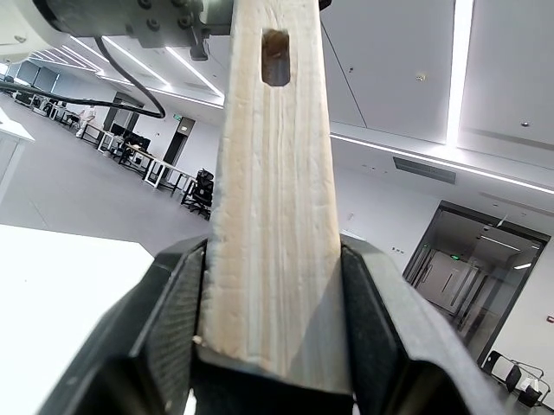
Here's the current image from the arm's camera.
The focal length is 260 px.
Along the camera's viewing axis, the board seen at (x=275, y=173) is 87mm out.
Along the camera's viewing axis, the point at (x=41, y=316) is 385mm out.
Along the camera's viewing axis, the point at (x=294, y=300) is 73mm out.
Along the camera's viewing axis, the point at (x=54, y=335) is 363mm out.
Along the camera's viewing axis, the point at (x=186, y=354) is 68mm out.
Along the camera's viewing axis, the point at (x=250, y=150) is 89mm out.
